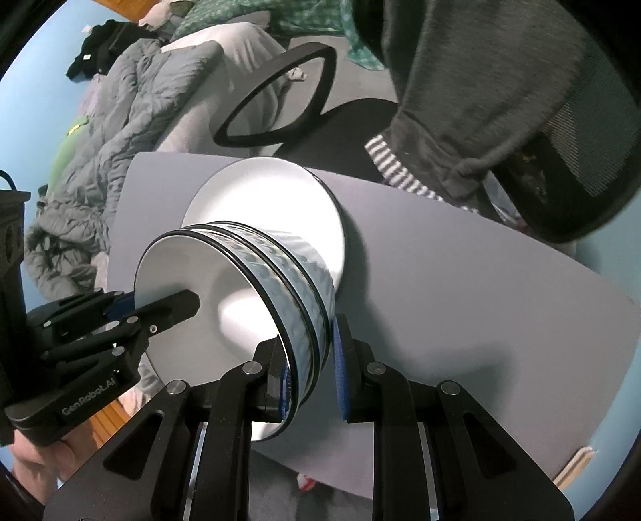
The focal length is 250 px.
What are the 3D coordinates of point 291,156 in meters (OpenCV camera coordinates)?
(-0.038, -0.215, 0.474)

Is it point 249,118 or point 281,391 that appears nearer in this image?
point 281,391

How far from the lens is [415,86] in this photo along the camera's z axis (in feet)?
0.937

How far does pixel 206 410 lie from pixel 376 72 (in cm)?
121.3

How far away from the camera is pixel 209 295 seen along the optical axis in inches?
5.82

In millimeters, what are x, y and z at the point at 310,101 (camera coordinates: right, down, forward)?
(0, -337, 444)

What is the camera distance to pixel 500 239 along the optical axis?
17.6 cm

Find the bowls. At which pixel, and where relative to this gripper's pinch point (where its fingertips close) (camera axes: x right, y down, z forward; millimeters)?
(248, 297), offset (-41, -14, 25)

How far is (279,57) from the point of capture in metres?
0.323

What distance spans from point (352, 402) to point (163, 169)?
396 mm

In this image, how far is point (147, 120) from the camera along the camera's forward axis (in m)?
0.552

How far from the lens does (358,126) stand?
0.424m

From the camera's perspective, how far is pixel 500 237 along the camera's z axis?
0.176 meters

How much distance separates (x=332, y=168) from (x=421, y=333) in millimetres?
347

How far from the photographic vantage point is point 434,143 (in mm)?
350

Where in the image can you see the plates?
(281,196)

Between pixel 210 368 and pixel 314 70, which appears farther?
pixel 314 70

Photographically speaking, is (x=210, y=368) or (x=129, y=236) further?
(x=129, y=236)

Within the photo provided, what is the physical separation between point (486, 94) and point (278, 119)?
38.44 inches
